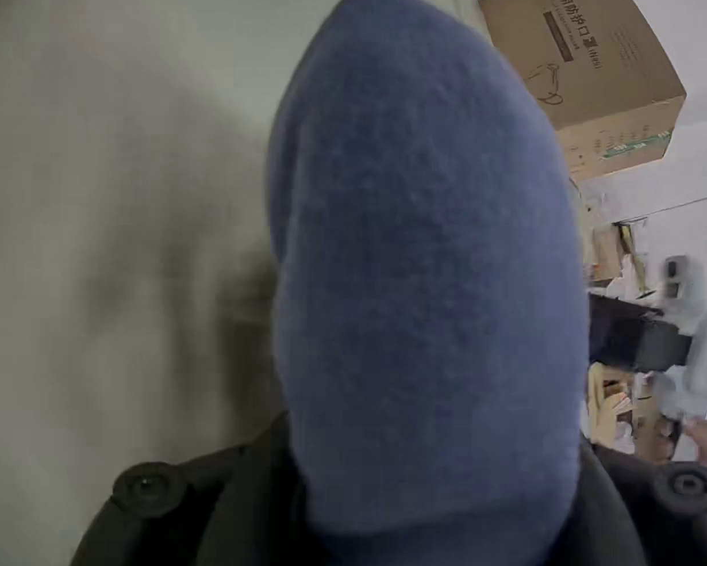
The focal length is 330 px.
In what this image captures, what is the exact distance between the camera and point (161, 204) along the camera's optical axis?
0.113 metres

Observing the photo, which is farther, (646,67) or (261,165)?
(646,67)

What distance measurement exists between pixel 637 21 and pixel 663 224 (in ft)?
9.101

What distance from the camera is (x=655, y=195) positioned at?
189.4cm

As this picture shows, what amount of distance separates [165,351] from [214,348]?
0.021m

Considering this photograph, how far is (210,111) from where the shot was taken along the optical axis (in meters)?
0.129

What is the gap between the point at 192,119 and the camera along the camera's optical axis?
0.123 meters

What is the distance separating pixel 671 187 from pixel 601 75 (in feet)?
7.832

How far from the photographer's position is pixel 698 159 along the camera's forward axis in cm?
141.3

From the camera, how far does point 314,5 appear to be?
0.599 feet

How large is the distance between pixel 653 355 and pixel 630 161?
114.6 centimetres

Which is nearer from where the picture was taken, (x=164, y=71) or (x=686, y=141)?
(x=164, y=71)

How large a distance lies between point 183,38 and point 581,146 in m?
1.016

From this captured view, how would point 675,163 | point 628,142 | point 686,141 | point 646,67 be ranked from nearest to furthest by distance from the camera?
point 646,67 < point 628,142 < point 686,141 < point 675,163

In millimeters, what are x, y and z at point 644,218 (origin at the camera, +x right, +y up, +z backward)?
(2785, 523, -2250)

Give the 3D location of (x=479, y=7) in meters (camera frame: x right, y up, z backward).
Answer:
(0.381, 0.909, -0.755)

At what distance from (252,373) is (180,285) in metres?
0.047

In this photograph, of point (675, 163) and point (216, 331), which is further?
point (675, 163)

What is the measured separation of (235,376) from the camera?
5.13 inches

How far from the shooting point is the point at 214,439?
118 millimetres

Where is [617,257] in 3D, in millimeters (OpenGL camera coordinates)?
(1421, 84, -1381)

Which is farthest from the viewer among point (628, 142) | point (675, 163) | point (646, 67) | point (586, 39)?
point (675, 163)

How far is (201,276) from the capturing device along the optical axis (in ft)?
0.408
